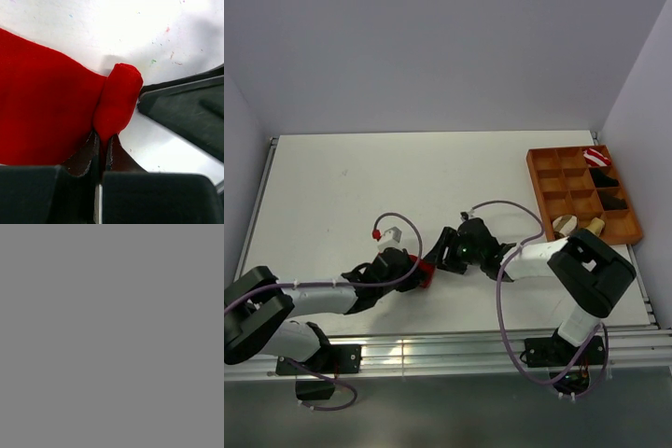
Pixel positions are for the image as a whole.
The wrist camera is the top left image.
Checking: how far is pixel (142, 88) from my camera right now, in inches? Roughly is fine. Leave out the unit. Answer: 6
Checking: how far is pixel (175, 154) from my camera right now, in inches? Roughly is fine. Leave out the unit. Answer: 10
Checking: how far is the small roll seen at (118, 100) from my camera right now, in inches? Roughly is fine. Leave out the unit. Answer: 5
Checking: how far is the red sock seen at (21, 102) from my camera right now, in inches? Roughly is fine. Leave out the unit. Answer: 5
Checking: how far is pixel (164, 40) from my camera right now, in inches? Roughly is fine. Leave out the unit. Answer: 8
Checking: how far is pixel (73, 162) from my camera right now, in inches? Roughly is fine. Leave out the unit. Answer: 3
